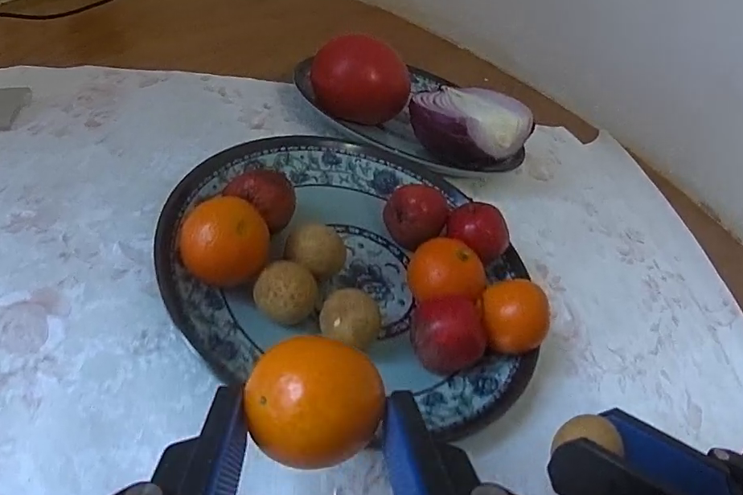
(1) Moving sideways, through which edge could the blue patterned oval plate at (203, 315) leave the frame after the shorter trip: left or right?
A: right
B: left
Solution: B
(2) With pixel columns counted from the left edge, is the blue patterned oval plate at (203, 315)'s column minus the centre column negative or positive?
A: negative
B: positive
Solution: A
